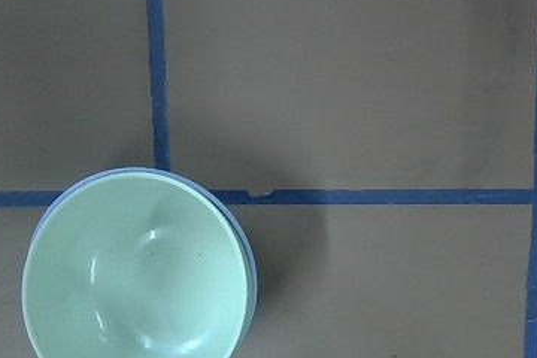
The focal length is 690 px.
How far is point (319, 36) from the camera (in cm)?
42.7
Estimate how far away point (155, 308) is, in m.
0.452
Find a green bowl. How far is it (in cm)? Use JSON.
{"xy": [140, 282], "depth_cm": 44.9}
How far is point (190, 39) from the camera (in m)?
0.428
